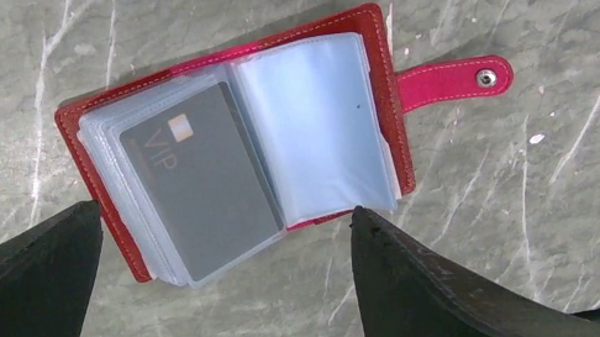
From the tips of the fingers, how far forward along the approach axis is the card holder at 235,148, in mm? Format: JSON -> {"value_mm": 77}
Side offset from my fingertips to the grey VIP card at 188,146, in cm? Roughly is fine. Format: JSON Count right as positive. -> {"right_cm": -2}
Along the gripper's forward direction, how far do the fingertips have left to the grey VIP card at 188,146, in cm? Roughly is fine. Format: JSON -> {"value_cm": 7}
